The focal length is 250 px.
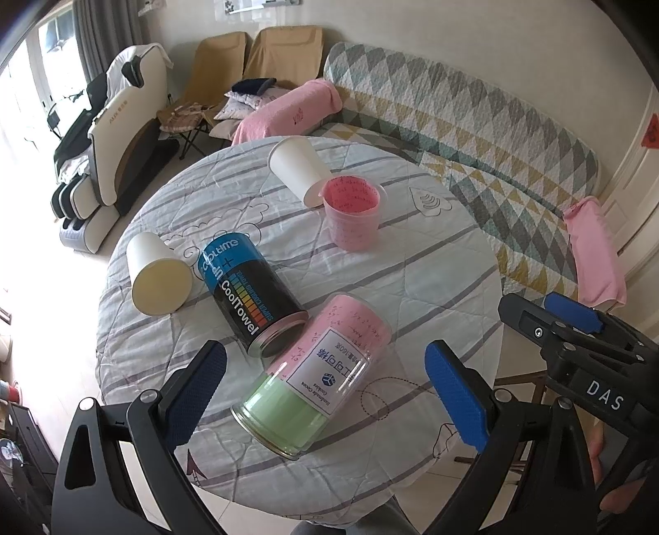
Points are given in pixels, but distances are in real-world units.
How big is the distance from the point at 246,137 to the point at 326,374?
92.0 centimetres

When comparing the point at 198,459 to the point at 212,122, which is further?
the point at 212,122

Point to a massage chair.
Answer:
(111, 152)

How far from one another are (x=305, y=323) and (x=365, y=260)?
115mm

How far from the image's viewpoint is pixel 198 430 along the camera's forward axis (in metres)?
0.18

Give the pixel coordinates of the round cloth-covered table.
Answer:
(433, 264)

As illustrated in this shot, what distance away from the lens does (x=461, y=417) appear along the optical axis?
0.232ft

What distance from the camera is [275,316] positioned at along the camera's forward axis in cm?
19.1

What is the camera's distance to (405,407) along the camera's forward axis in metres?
0.20

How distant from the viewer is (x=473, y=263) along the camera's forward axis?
29.0 centimetres

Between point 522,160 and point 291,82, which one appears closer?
point 522,160

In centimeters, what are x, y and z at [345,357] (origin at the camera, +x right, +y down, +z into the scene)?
(1.6, 6.2, 17.2)

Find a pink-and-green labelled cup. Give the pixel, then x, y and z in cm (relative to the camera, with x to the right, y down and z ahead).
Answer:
(315, 375), at (-0.6, 7.1, 16.3)

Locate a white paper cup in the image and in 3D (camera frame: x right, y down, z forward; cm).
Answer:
[157,280], at (-16.5, 1.0, 21.3)

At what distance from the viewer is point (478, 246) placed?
306mm

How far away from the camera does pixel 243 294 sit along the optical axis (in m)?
0.20

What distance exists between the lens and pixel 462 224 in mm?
325

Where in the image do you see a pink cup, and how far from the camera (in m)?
(354, 214), 0.243 m

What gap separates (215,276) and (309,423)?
0.478ft

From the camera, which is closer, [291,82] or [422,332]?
[422,332]

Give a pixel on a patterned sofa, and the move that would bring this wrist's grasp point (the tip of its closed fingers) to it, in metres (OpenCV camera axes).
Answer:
[474, 124], offset (0.694, -0.712, 0.744)

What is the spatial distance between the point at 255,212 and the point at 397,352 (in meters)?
0.25

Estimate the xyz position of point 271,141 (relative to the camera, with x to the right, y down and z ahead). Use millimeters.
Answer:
(-97, -240, 422)
